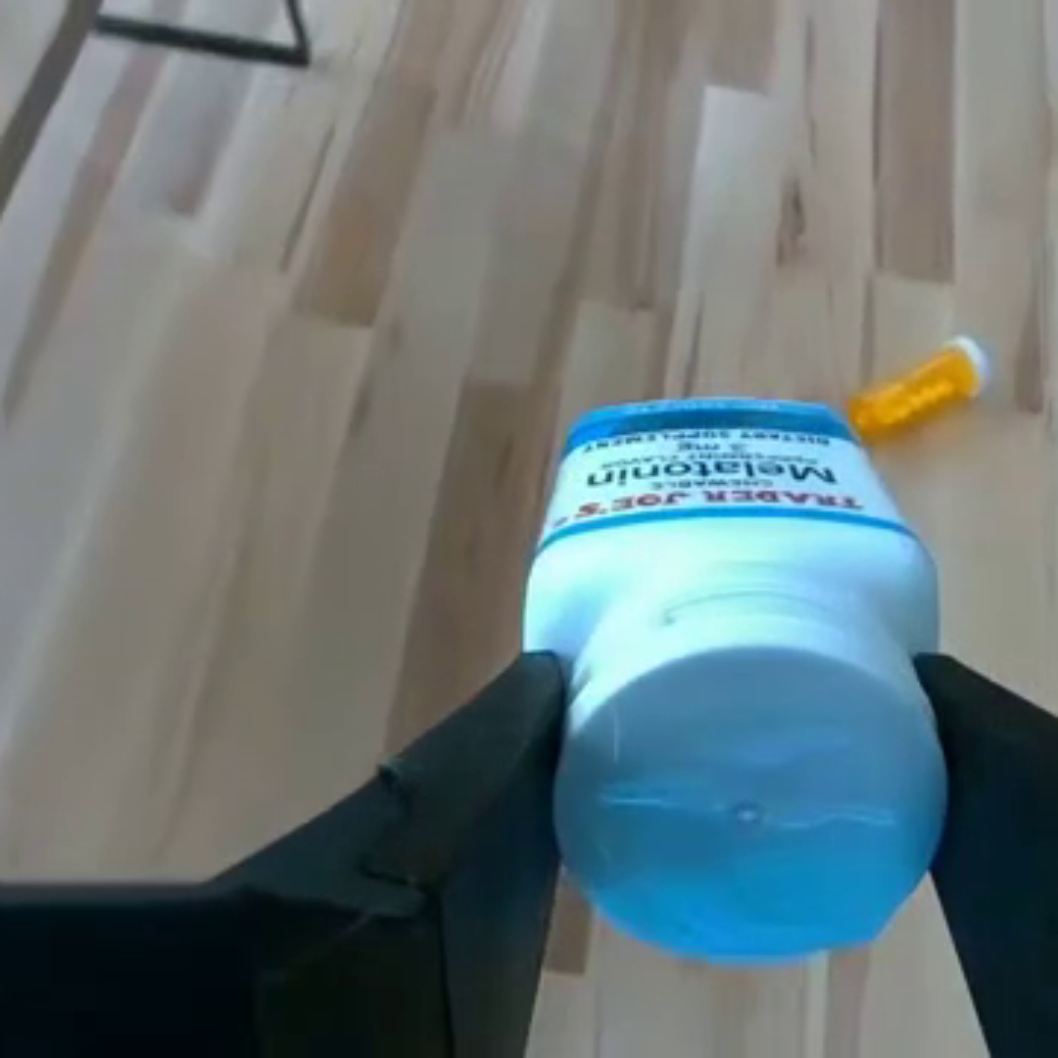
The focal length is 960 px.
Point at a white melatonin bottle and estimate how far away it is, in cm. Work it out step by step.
Position in the image: (733, 653)
Opposite edges: (567, 688), (913, 672)
Size in the image = √((913 − 567)² + (688 − 672)²) = 346 px
Physical size ≈ 3.4 cm
Distance = focal length × physical size ÷ size in the image = 960 × 3.4 ÷ 346 = 9.4 cm
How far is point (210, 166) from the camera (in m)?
0.447
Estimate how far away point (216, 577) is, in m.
0.378
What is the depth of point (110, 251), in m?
0.425
